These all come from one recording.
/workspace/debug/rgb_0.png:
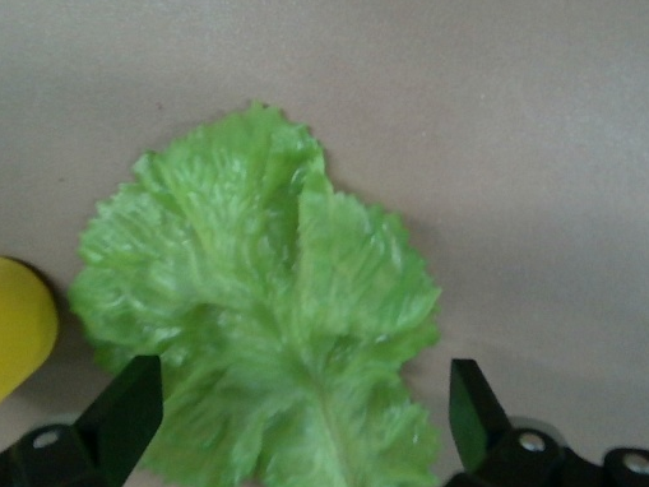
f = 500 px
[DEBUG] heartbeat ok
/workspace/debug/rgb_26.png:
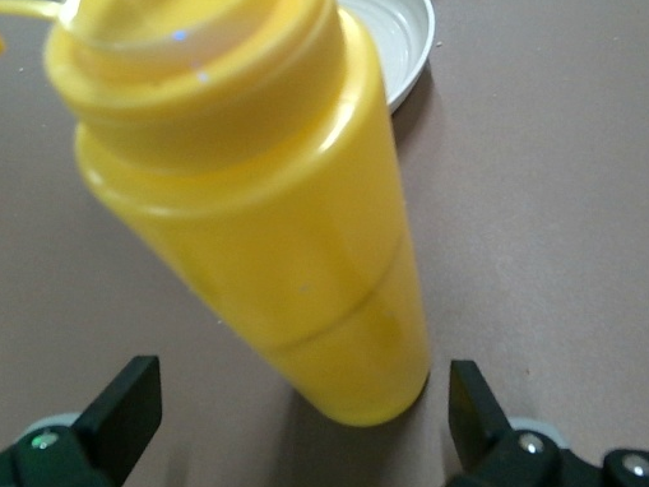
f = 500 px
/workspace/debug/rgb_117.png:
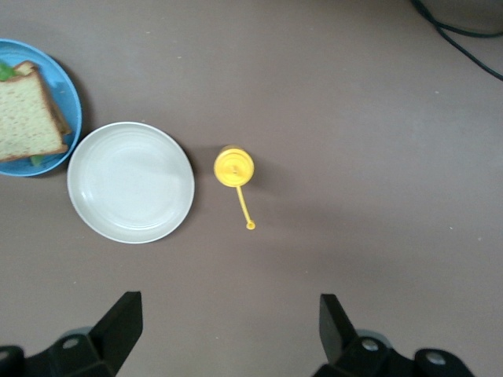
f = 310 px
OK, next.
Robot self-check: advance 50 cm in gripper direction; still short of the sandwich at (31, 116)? No
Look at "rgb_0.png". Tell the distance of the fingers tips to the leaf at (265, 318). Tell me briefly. Distance from the fingertips to the leaf at (265, 318): 2.3 cm.
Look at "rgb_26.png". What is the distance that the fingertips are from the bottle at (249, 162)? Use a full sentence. The straight-line distance between the gripper tips and the bottle at (249, 162) is 12.1 cm.
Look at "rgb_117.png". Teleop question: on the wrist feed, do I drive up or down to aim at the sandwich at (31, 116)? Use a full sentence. Pointing the TCP at the sandwich at (31, 116) means moving it in the image up.
